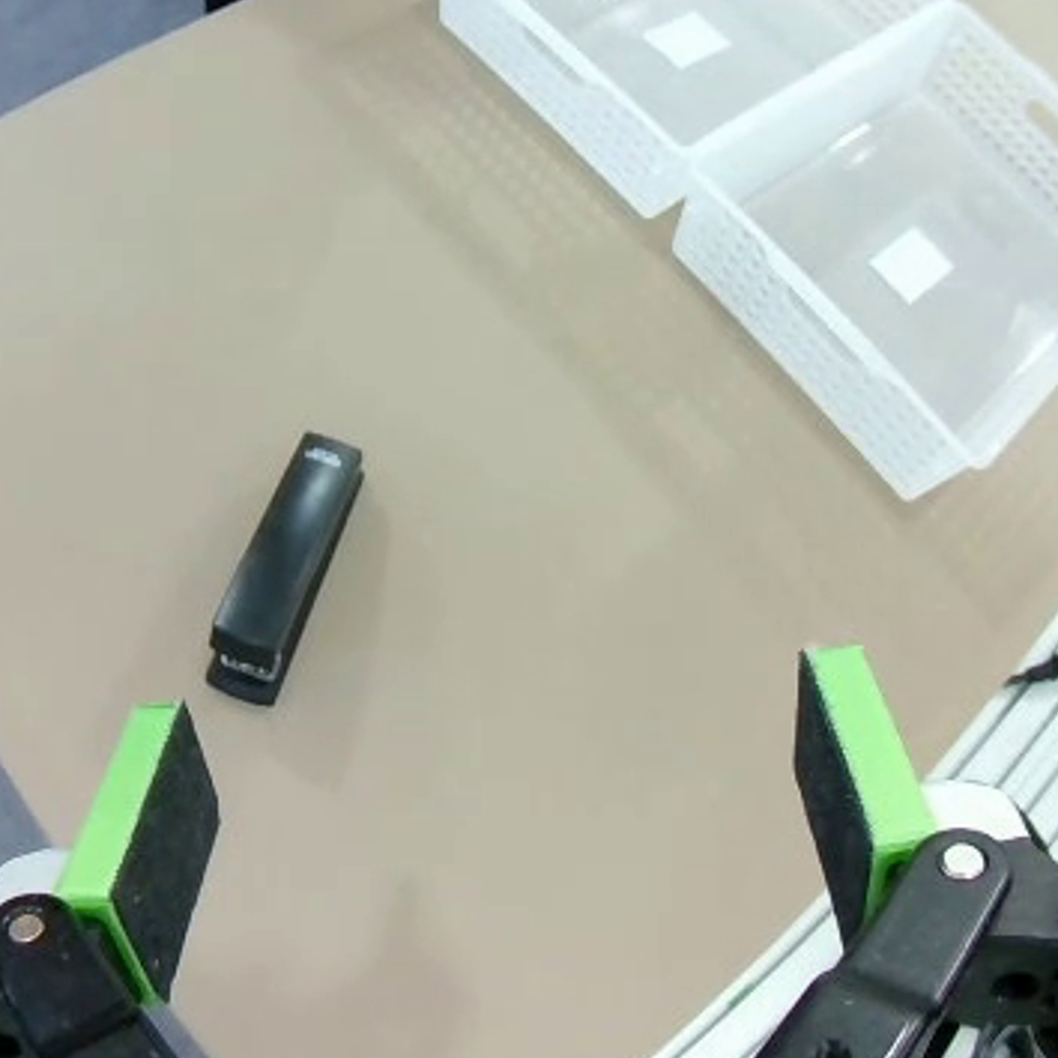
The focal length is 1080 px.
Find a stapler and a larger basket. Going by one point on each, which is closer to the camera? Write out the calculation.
Stapler: at (291, 566), depth ≈ 44.5 cm
Larger basket: at (832, 387), depth ≈ 53.2 cm
Comparison: 44.5 < 53.2
Answer: stapler
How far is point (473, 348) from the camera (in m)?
0.555
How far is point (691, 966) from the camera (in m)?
0.422
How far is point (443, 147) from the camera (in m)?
0.615
